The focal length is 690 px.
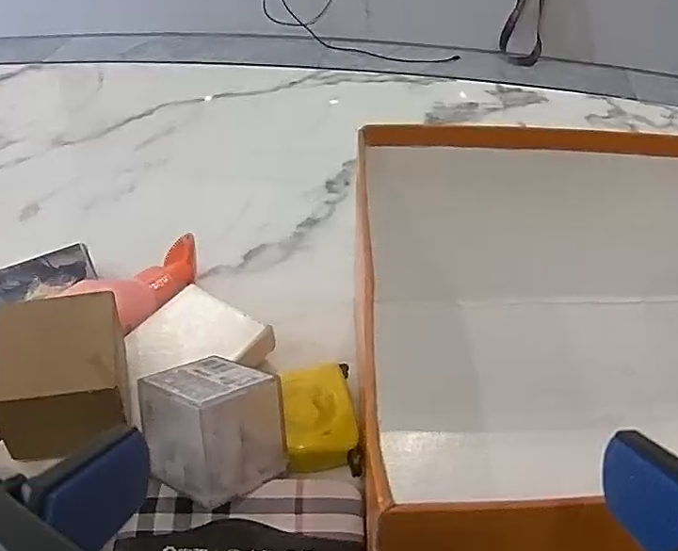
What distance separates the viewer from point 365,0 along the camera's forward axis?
171.4 cm

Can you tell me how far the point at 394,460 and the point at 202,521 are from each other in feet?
0.316

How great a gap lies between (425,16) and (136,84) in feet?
4.050

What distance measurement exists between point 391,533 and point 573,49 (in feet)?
5.772

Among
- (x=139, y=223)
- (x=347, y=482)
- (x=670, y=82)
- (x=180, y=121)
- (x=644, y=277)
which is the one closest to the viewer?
(x=347, y=482)

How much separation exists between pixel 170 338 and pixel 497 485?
17.4 centimetres

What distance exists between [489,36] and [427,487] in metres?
1.612

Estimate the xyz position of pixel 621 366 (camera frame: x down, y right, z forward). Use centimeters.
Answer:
(5.1, 15.5, 36.6)

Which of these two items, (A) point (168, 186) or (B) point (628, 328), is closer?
(B) point (628, 328)

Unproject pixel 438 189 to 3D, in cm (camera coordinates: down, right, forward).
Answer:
(-4.5, 5.2, 36.4)

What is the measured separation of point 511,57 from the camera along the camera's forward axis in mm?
1715

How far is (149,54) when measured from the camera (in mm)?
1753

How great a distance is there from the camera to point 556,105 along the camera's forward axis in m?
0.618

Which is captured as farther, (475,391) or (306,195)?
(306,195)

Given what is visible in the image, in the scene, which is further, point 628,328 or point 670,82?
point 670,82

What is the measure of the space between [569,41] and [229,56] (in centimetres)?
87.2

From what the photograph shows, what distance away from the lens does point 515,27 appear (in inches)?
66.62

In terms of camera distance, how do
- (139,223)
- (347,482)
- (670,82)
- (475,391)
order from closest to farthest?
1. (347,482)
2. (475,391)
3. (139,223)
4. (670,82)

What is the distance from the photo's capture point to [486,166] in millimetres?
354

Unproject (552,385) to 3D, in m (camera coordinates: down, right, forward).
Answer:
(0.058, 0.112, 0.357)

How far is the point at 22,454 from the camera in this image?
0.913 ft

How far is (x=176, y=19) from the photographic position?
1.815 m

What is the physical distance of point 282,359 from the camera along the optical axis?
377 mm
